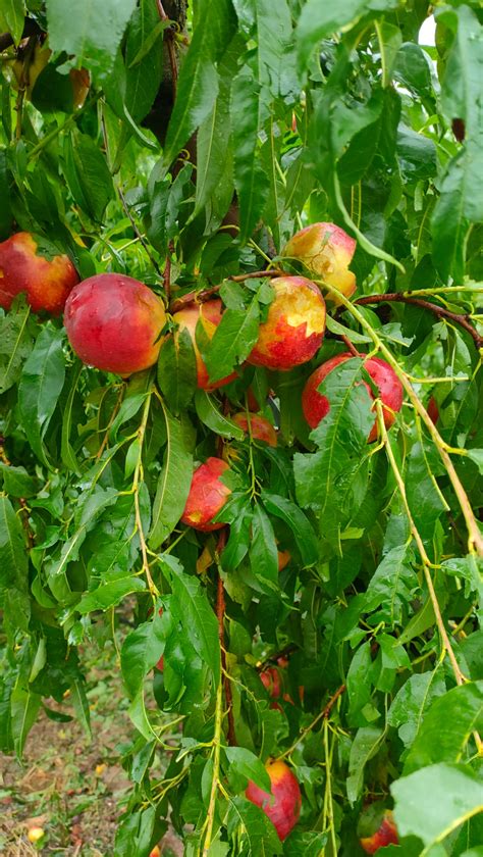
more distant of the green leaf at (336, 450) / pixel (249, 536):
pixel (249, 536)
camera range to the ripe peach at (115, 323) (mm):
708
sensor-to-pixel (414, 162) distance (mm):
660
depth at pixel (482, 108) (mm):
457
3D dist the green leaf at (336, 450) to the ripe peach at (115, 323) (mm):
190
